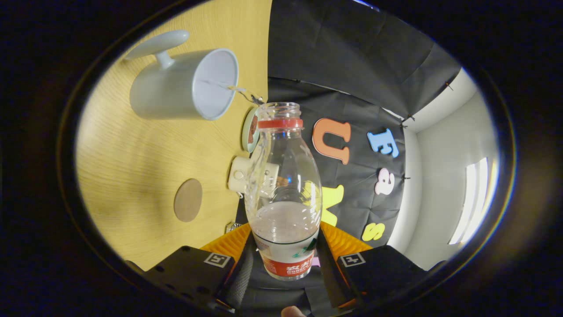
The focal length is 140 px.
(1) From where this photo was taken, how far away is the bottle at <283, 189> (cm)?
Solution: Roughly 8.9 cm from the viewpoint.
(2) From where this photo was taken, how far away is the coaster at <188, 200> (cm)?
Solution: Roughly 25.1 cm from the viewpoint.
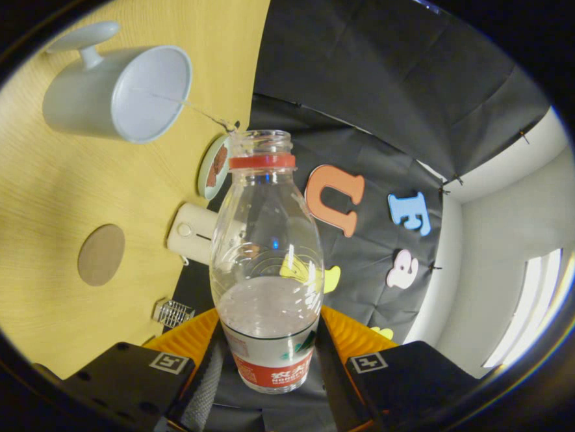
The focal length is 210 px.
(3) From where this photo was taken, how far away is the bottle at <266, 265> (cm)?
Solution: Roughly 8.7 cm from the viewpoint.
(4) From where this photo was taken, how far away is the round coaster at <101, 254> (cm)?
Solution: Roughly 20.7 cm from the viewpoint.
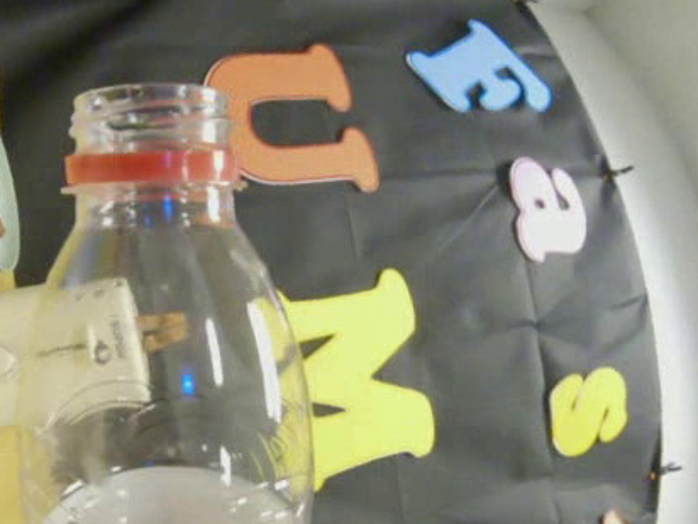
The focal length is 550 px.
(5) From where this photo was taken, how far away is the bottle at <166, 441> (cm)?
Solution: Roughly 8.3 cm from the viewpoint.
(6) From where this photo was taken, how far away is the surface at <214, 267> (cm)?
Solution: Roughly 9.4 cm from the viewpoint.
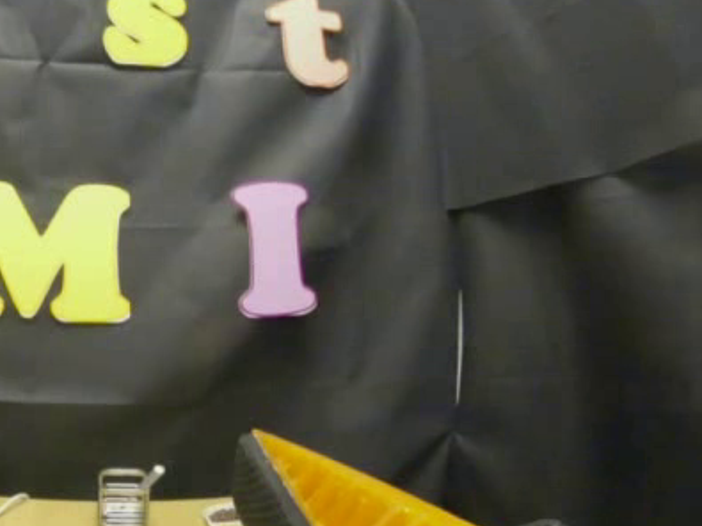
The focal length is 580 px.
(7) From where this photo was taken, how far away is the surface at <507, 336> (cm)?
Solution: Roughly 116.3 cm from the viewpoint.
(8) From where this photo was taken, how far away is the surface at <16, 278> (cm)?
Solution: Roughly 91.8 cm from the viewpoint.
